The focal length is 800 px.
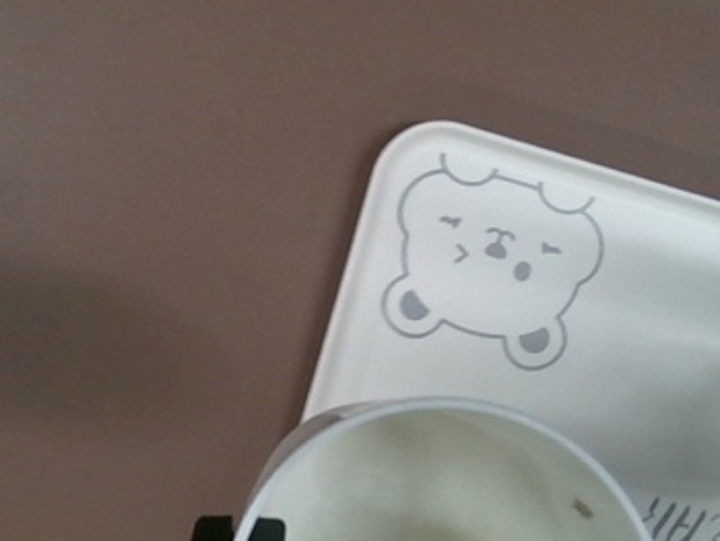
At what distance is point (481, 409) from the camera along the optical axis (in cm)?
14.9

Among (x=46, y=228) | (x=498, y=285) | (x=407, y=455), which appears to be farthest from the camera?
(x=498, y=285)

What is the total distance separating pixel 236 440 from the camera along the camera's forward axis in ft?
1.27

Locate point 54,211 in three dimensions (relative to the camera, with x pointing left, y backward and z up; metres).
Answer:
(0.146, -0.372, 0.028)

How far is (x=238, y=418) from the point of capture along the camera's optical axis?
38.7 cm

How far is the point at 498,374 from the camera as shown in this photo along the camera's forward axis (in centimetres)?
39.9

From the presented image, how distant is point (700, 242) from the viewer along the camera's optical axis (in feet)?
1.34

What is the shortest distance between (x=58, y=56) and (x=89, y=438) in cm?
18.4

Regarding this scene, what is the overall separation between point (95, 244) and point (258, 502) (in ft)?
0.85

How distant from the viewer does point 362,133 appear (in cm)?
38.9

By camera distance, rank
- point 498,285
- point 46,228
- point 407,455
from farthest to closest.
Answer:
1. point 498,285
2. point 46,228
3. point 407,455

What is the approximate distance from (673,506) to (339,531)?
272mm

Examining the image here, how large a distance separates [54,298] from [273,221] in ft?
0.37

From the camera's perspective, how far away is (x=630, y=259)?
405 millimetres

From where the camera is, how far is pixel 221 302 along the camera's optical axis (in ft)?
1.26

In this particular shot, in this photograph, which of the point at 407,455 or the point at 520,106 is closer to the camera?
the point at 407,455

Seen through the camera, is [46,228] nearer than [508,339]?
Yes

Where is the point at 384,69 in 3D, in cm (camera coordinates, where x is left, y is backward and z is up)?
(-1.1, -38.9, 9.6)

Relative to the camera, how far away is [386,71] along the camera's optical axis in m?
0.39

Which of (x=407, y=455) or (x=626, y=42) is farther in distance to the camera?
(x=626, y=42)

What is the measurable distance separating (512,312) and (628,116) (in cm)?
11.1

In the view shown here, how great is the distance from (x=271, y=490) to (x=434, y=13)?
298 mm

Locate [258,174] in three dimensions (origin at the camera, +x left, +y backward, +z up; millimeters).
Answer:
(49, -383, 46)
